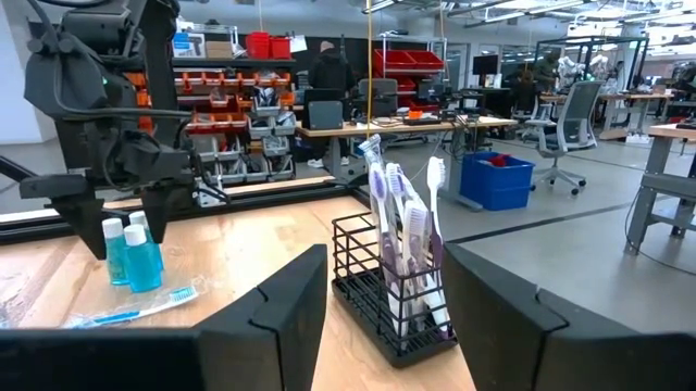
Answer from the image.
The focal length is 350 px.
Prompt: Is the gap between the fingertips and the blue bottle at pixel (144, 273) smaller than 30 cm? True or false?
Response: false

Prompt: Measured only along the gripper's pointing direction, how far away from the fingertips is the toothbrush at pixel (182, 294)?
Response: around 27.5 cm

Prompt: If we only count the gripper's forward direction, how far is the white cap at pixel (134, 231) from the fingertips?
Response: around 29.5 cm

Prompt: Shift the hand to face the toothbrush at pixel (182, 294): how much over and up or down?
Response: 22.4 cm left, 21.6 cm down

Prompt: how far is the white cap at pixel (134, 231) off the gripper centerline, left or right?
Response: 28.0 cm left

